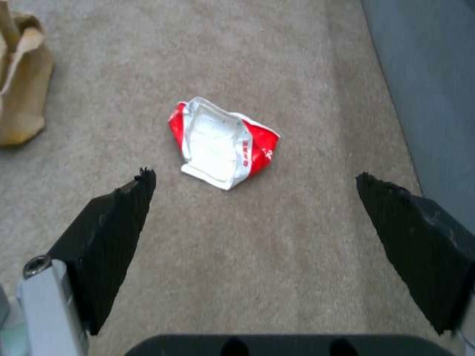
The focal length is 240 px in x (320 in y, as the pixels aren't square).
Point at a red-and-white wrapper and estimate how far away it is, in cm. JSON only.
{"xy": [223, 144], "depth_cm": 31.9}
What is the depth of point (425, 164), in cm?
37.1
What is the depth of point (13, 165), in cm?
29.5
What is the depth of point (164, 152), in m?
0.341
